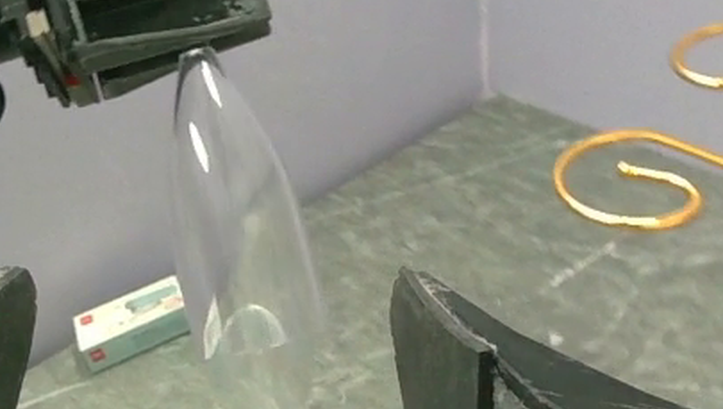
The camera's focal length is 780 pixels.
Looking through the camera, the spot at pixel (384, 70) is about 36.0 inches away.
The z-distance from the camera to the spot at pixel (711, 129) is 31.8 inches.
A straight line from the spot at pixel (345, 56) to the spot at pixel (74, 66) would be 23.6 inches long.
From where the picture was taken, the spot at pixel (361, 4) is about 33.7 inches away.
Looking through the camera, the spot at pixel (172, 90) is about 29.4 inches away.
